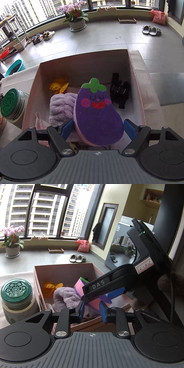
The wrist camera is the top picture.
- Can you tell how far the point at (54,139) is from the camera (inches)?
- The depth is 2.7 inches.
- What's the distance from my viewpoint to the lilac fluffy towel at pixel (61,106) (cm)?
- Maybe 15.4 centimeters.
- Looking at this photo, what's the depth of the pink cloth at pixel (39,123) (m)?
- Estimated at 0.167 meters.
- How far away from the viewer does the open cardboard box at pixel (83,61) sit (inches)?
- About 8.3 inches.
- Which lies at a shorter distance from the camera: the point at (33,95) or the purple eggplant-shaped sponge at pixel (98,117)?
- The purple eggplant-shaped sponge at pixel (98,117) is in front.
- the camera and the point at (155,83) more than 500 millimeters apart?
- yes
